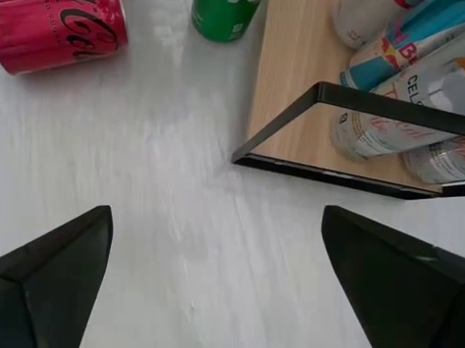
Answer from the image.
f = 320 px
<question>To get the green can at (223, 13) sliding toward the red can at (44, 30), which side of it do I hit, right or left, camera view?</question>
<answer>right</answer>
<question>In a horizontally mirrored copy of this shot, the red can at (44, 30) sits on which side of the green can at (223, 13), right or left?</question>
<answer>right</answer>
